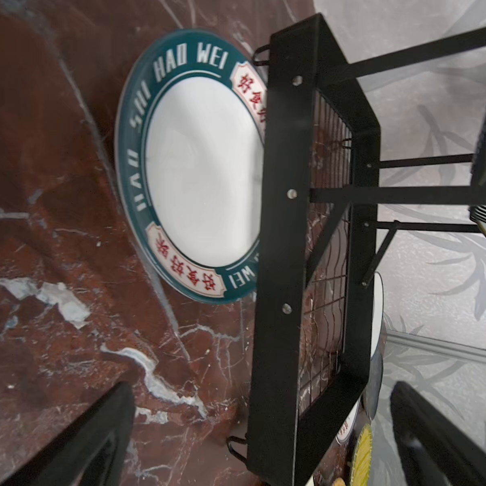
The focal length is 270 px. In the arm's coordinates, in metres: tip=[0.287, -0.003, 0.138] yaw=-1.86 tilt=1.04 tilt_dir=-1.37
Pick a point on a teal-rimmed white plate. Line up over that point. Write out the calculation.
Teal-rimmed white plate: at (192, 107)
Going straight down, the gripper lands at: (88, 325)
Error right in the image ≈ 0.073 m
Error up in the image ≈ 0.144 m
Image right, in the arm's axes = (cos(yaw), sin(yaw)) = (cos(-1.86), sin(-1.86)) = (-0.285, -0.958)
Image up, in the arm's axes = (-sin(yaw), cos(yaw)) = (0.958, -0.285)
Move = error right × image right + error up × image up = 0.073 × (-0.285, -0.958) + 0.144 × (0.958, -0.285) = (0.117, -0.111) m
New position = tip + move = (0.287, -0.003) + (0.117, -0.111) = (0.404, -0.114) m
Distance to move = √(0.117² + (-0.111)²) = 0.161 m
Already lined up (within 0.02 m)? 0.161 ≥ 0.02, so no
